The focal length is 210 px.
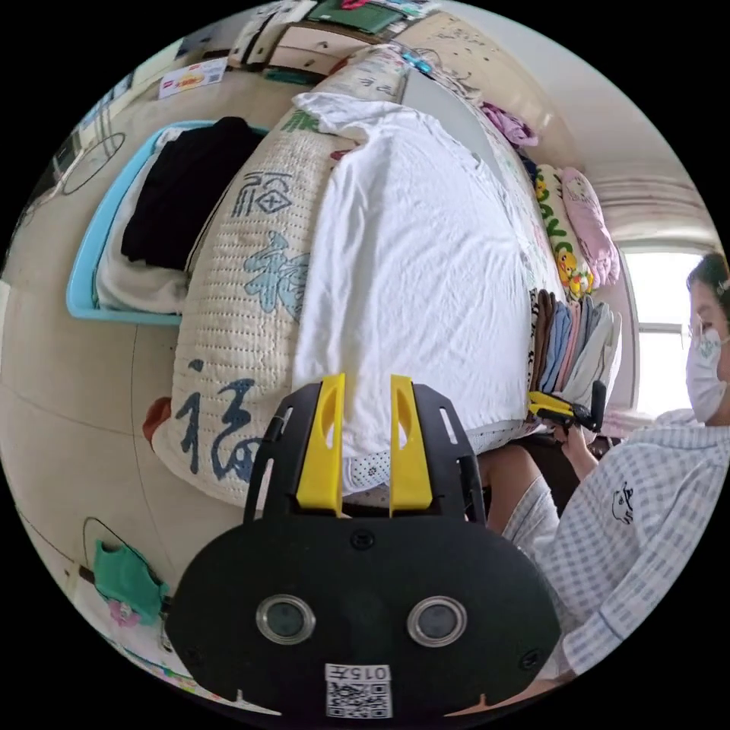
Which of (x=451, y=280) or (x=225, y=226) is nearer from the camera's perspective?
(x=225, y=226)

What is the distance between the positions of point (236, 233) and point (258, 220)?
0.94 inches

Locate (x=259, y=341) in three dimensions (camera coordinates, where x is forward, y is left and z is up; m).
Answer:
(0.156, 0.086, 0.026)

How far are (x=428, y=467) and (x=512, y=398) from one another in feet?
1.344

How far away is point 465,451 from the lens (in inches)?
2.99

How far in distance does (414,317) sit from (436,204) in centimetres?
20.0

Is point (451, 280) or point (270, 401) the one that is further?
point (451, 280)

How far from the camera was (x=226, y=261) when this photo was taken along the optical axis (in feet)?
0.481

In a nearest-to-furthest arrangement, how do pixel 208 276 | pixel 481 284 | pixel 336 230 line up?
pixel 208 276, pixel 336 230, pixel 481 284

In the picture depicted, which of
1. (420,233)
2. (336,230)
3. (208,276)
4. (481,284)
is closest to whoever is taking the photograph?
(208,276)

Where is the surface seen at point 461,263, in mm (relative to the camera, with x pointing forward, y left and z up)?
(272, -136, 161)

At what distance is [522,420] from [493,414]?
0.634ft

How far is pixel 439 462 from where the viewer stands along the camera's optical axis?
0.072 metres

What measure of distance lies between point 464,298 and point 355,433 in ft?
0.773

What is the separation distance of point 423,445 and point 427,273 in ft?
0.728

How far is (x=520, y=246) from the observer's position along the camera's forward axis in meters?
0.452

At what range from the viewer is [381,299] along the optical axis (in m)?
0.202

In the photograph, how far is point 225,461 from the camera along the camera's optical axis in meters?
0.144

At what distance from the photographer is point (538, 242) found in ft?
1.974

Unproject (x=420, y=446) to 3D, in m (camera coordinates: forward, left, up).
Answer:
(0.078, -0.020, -0.028)

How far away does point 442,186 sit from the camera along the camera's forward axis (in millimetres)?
263

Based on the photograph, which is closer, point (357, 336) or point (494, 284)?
point (357, 336)

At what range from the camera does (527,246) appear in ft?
1.626
